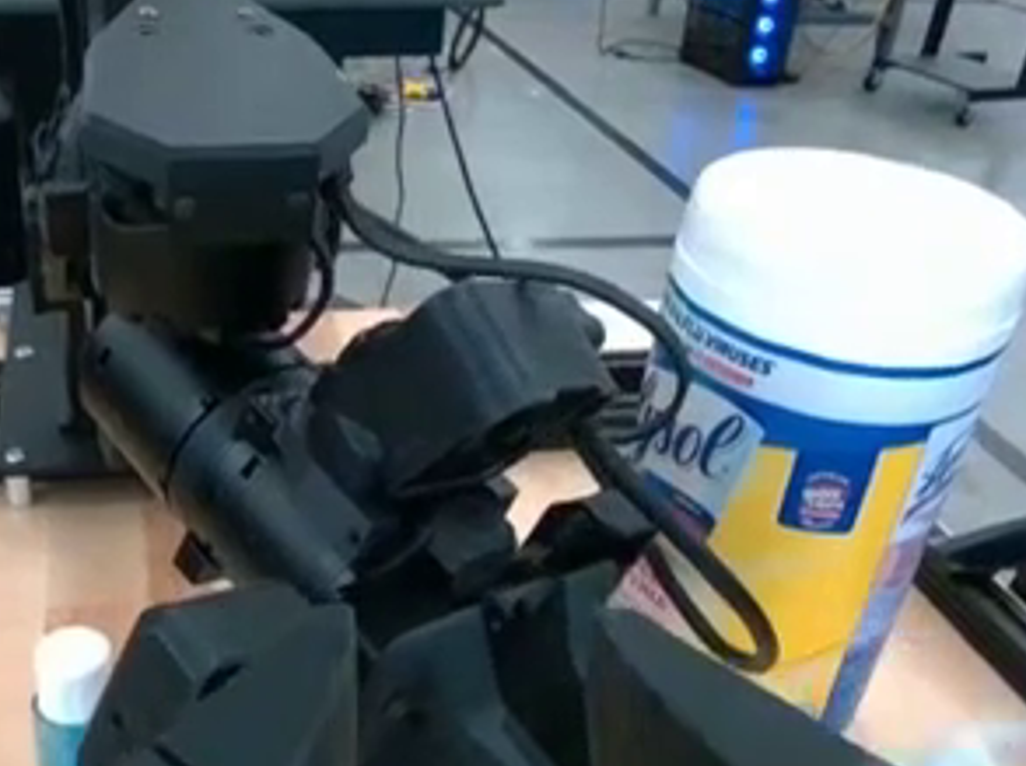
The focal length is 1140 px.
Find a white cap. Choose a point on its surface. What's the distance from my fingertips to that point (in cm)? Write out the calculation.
Where the fingertips would meet: pixel (473, 651), depth ~ 10.9 cm
White cap: pixel (71, 662), depth ~ 33.4 cm
Forward = object depth - fingertip depth = 33.4 - 10.9 = 22.5 cm
Right of the fingertips ~ -9.6 cm
Down from the fingertips ~ 4.2 cm
Distance = sqrt(forward**2 + right**2 + down**2) = sqrt(22.5**2 + (-9.6)**2 + 4.2**2) = 24.8 cm
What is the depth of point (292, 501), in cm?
27.1
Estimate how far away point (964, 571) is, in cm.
51.9
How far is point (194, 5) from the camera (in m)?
0.279
